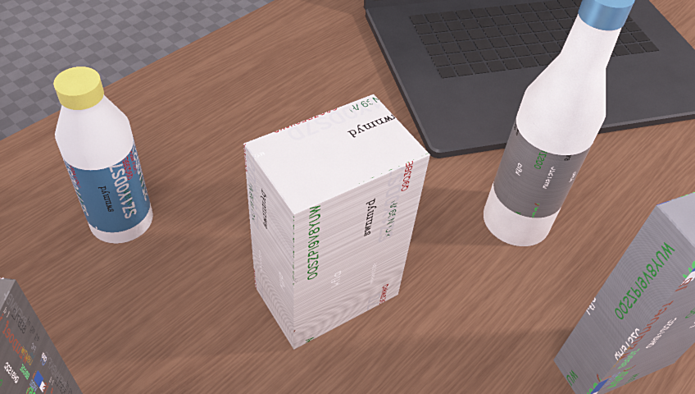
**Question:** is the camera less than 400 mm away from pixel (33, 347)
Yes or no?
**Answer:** Yes

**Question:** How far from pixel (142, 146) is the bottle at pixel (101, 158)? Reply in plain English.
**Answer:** About 150 mm.

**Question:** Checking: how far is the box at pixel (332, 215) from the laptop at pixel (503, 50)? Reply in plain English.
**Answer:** Best guess: 418 mm.

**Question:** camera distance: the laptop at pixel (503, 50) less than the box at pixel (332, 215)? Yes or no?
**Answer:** No

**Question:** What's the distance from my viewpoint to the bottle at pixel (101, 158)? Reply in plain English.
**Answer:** 476 mm, roughly.

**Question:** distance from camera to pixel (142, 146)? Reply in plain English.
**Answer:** It's 623 mm away.

